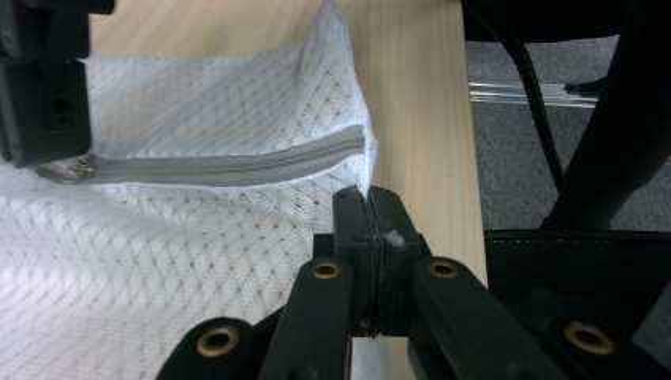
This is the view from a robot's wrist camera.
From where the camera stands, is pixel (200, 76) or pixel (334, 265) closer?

Pixel (334, 265).

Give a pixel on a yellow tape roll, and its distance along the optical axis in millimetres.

No yellow tape roll in view.

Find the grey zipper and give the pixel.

(230, 167)

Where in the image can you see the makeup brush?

Makeup brush not visible.

